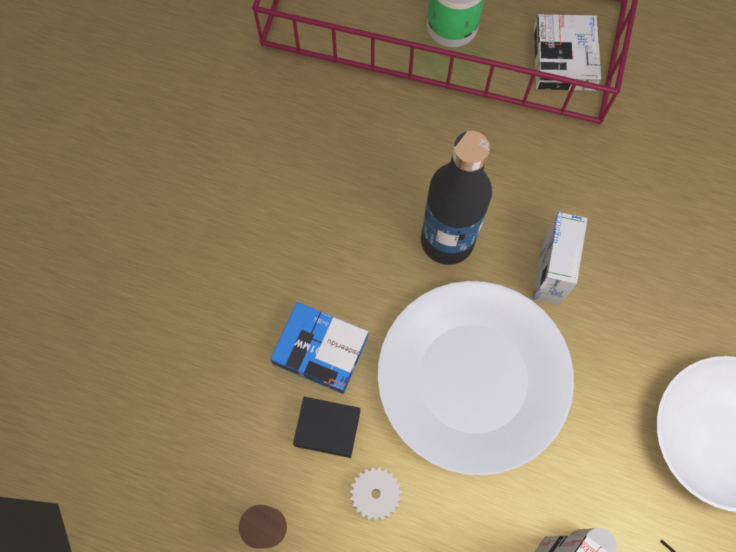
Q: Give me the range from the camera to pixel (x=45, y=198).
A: 956 mm.
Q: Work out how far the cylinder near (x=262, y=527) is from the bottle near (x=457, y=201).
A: 352 mm.
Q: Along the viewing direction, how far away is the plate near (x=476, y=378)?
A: 890 mm.
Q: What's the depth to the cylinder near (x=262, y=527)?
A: 793 mm.
